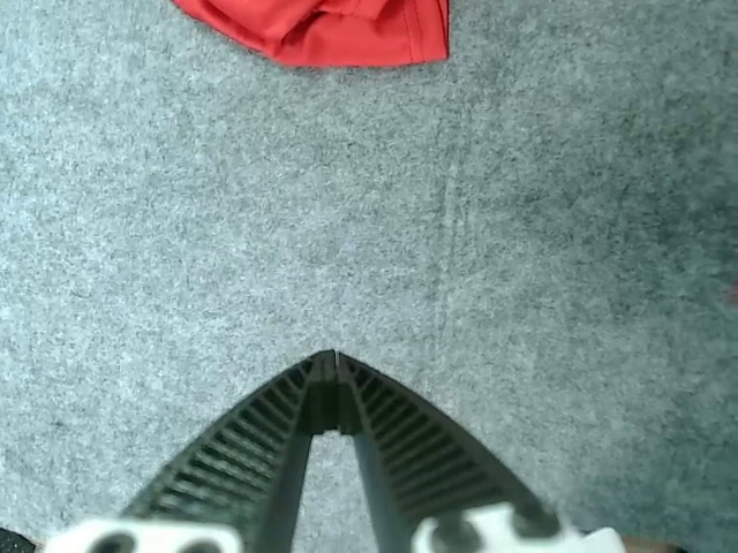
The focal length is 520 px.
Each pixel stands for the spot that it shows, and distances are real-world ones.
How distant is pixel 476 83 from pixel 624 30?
0.07 meters

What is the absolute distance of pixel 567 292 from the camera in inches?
9.53

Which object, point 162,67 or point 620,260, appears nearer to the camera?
point 620,260

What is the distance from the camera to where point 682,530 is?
22.5 cm

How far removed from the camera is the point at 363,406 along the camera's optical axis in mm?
111

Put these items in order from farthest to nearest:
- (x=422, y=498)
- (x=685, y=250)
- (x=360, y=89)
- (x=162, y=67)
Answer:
(x=162, y=67)
(x=360, y=89)
(x=685, y=250)
(x=422, y=498)

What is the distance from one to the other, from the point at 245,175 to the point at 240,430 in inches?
7.95

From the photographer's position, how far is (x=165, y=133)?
0.970 feet

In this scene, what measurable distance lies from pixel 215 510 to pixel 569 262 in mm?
203

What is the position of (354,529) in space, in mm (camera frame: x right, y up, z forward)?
(-6, -130, 270)

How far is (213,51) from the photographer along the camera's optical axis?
286mm

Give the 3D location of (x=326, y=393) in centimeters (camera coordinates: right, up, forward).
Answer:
(-0.9, -2.7, 12.3)

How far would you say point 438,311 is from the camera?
25.7 centimetres

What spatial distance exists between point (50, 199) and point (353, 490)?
247 millimetres

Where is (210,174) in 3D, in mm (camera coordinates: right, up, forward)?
(-86, 57, 289)

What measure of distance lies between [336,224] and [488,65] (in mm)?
106

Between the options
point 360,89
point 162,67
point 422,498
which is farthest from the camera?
point 162,67

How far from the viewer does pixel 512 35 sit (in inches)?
9.69

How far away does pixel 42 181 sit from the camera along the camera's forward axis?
12.55 inches

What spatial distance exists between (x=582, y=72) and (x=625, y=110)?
0.03 metres

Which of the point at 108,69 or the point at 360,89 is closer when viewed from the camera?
the point at 360,89

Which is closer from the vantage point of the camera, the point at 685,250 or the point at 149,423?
the point at 685,250

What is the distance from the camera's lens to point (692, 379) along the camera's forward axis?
229 millimetres
